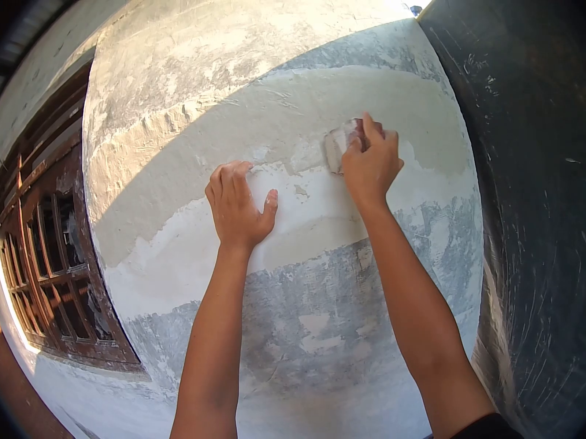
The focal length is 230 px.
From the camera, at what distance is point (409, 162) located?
1.259 feet

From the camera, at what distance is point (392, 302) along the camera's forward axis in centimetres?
24.8

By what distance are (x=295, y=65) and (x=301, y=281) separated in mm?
404

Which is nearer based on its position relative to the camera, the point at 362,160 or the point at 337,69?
the point at 362,160

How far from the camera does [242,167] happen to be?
304mm

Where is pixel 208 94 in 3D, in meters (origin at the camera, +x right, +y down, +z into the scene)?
(-0.157, -0.232, 0.349)

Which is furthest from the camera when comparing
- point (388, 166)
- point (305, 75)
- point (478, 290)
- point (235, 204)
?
point (478, 290)

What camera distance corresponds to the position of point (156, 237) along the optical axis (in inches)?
14.21

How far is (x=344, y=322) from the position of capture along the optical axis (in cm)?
39.4

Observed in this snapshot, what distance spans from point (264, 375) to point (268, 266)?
0.25m

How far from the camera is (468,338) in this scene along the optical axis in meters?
0.41

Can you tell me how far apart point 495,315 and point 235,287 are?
2.716 ft

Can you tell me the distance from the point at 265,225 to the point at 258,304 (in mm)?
157

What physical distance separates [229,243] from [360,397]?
48.7cm

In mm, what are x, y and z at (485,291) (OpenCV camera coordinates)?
(665, 248, 534)

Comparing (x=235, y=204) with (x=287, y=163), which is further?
(x=287, y=163)

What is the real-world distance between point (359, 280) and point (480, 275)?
353 mm

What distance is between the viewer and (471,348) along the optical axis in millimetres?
423

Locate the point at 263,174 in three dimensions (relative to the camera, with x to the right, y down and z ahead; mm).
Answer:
(-49, -75, 369)

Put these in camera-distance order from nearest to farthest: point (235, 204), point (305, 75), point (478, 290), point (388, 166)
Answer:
point (388, 166) < point (235, 204) < point (305, 75) < point (478, 290)

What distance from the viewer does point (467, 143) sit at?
383 mm

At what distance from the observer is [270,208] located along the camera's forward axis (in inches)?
12.72

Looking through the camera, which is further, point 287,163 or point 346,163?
point 287,163
